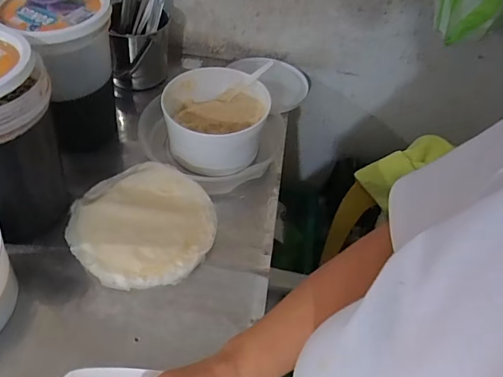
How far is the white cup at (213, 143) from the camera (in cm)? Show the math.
Endpoints: (160, 105), (271, 105)
Actual size: about 18.3 cm
Size in pixels = 271 - 160 = 111 px
Focal length: about 440 px
Depth = focal length * actual size / size in pixels = 440 * 18.3 / 111 = 72.5 cm
